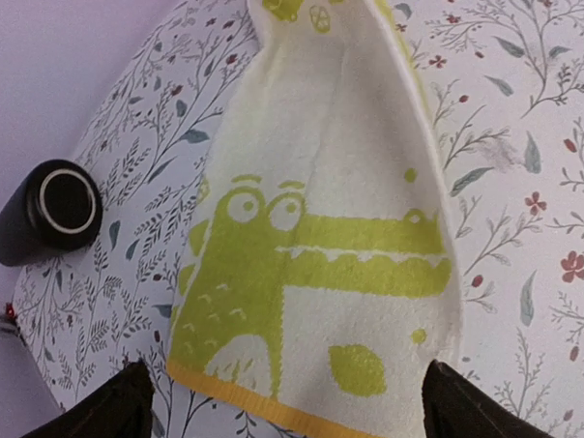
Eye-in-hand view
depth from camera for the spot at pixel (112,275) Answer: 28.7 cm
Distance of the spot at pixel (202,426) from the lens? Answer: 20.3 cm
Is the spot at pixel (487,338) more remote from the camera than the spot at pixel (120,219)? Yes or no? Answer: No
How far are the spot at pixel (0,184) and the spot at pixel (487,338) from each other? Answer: 57.6 cm
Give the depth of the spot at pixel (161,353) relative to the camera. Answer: 23.7 cm
